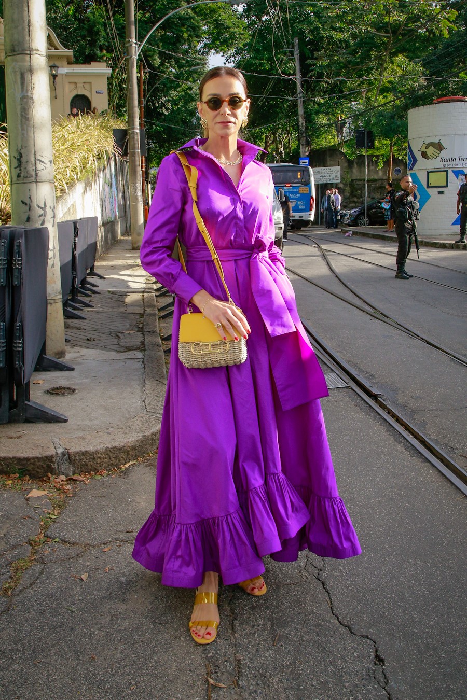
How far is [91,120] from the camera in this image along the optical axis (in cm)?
1731

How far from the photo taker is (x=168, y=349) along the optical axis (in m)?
6.62

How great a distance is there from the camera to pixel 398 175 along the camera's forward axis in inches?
1331

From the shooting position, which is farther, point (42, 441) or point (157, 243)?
point (42, 441)

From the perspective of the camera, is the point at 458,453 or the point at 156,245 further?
the point at 458,453

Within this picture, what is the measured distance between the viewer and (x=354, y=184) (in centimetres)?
3719

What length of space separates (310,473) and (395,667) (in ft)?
2.47

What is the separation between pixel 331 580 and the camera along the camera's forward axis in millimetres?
2738

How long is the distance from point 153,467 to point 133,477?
18cm

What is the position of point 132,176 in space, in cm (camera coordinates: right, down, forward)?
(-259, -445, 1686)

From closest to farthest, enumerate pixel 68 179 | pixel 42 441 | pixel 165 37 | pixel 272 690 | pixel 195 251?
pixel 272 690
pixel 195 251
pixel 42 441
pixel 68 179
pixel 165 37

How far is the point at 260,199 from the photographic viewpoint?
2564 mm

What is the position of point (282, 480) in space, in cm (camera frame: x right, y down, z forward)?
(19, 51, 255)

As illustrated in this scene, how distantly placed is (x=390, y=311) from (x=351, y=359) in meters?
2.74

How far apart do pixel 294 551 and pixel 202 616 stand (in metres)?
0.44

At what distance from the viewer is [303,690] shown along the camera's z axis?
81.9 inches

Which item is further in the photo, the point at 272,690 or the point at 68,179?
the point at 68,179

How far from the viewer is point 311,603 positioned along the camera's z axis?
2566 mm

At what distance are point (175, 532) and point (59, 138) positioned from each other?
11439 mm

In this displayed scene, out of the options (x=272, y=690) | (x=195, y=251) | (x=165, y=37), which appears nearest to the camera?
(x=272, y=690)

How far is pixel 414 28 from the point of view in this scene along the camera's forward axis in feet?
96.4

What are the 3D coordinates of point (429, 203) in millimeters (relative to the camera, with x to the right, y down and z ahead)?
(6685, -5003, 22438)

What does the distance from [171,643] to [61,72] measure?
25195mm
